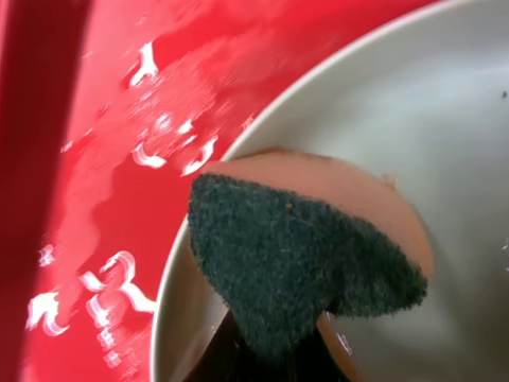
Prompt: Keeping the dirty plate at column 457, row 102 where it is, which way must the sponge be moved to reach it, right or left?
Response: right

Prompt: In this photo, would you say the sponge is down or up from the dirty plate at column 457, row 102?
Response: down

